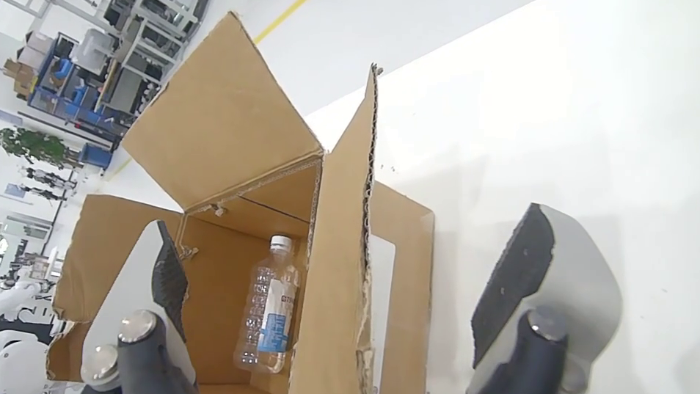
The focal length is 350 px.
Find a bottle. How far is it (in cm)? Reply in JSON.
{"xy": [275, 278], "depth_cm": 47.1}
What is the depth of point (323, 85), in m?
1.85
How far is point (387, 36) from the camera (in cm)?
156.5
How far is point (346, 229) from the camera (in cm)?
19.2
